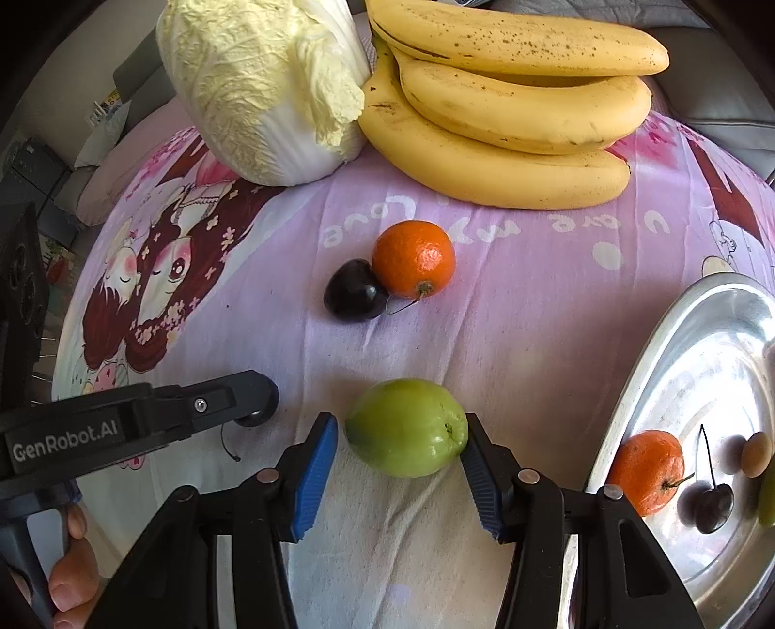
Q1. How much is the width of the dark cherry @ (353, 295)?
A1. around 27 mm

